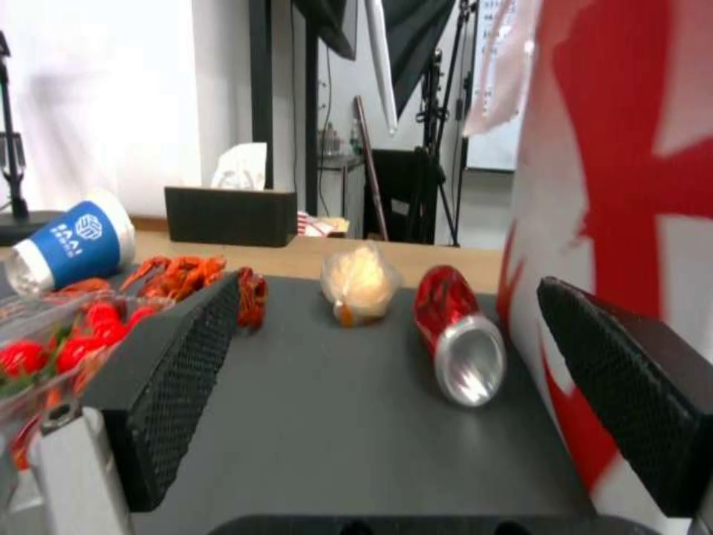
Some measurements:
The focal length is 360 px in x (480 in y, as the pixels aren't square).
- How far off is the spot at (243, 24) from whoever took this picture? A rough figure will do.
- 937 mm
- When you look at this photo, can you tell me which of the two, the spot at (603, 42) or the spot at (520, 317), is positioned farther away from the camera that took it?
- the spot at (520, 317)
- How far from the spot at (114, 417) is the spot at (85, 94)? A rough figure will do.
- 936 mm
- Compute the depth of the spot at (27, 172) in camera coordinates. A rough figure will do.
- 820 mm
- What depth does the camera see the spot at (114, 417) at? A rough figure will do.
- 67 mm
- Tell me which of the spot at (697, 227) and the spot at (85, 94) is more distant from the lens.
- the spot at (85, 94)
- The spot at (27, 172) to the spot at (603, 42), how far? A rough figure will do.
- 1087 mm
